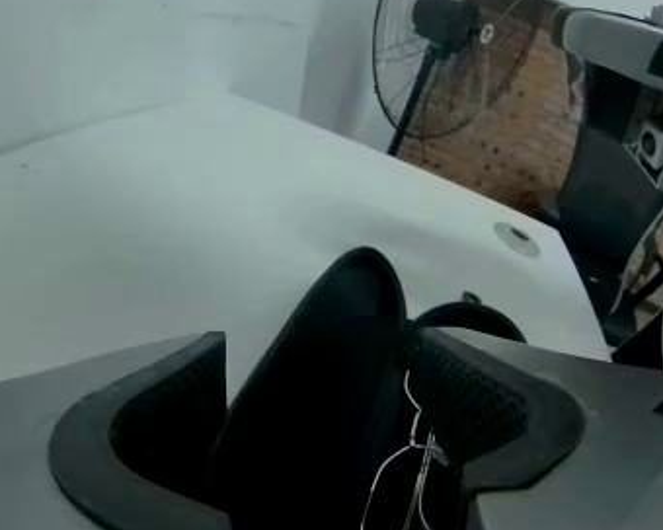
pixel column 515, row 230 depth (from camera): 13.8 in.
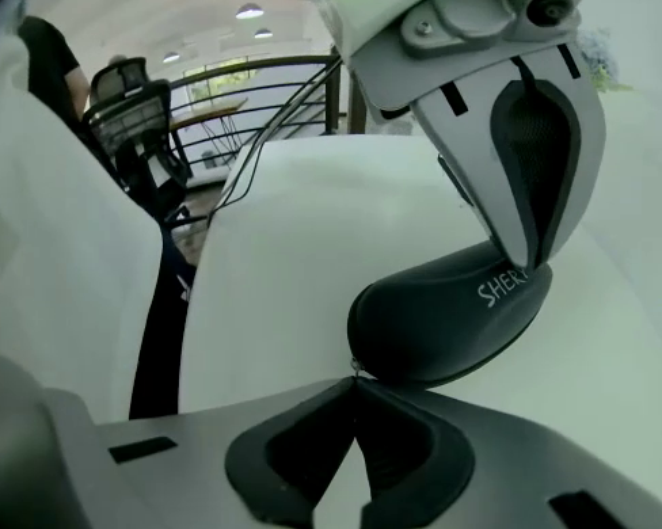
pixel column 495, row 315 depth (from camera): 3.6 in.
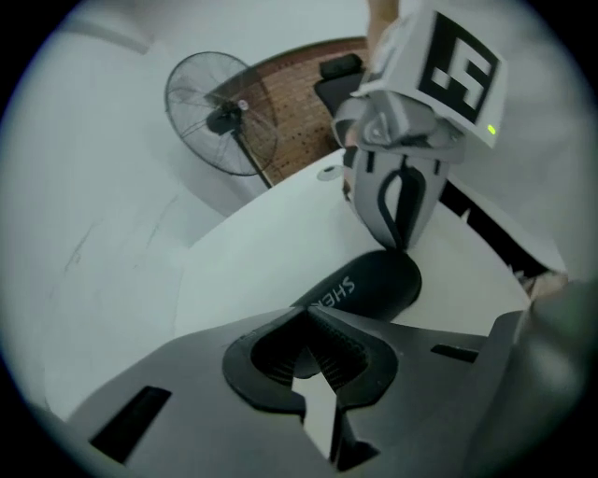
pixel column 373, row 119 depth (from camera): 2.6 in.
